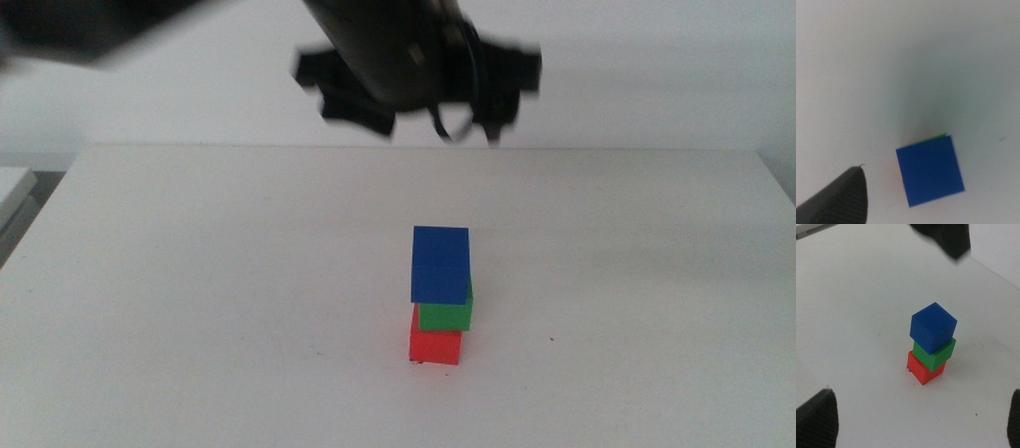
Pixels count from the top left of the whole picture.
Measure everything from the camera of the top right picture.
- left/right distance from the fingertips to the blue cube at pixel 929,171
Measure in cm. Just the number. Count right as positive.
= -1.6
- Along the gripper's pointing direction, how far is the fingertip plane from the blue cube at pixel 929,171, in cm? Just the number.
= 10.9
